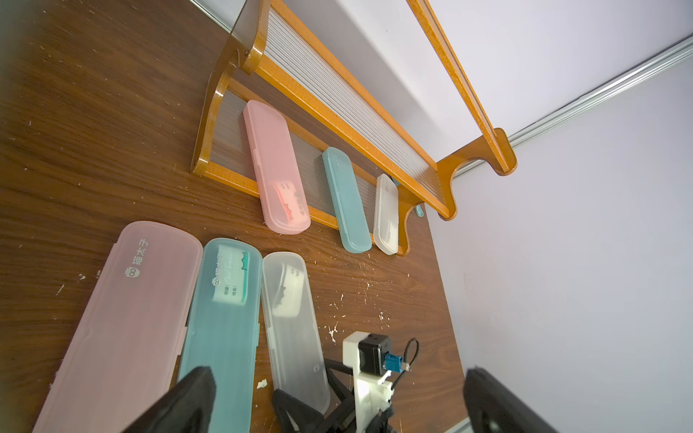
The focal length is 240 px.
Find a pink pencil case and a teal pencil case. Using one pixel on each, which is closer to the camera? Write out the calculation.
Pink pencil case: at (114, 375), depth: about 20.4 cm
Teal pencil case: at (222, 336), depth: about 27.0 cm
Depths: 20.4 < 27.0
Closer to the camera: pink pencil case
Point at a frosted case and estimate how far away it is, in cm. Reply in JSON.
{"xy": [297, 361], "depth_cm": 32.5}
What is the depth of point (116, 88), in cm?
29.5
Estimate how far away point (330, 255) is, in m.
0.465
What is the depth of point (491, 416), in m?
0.073
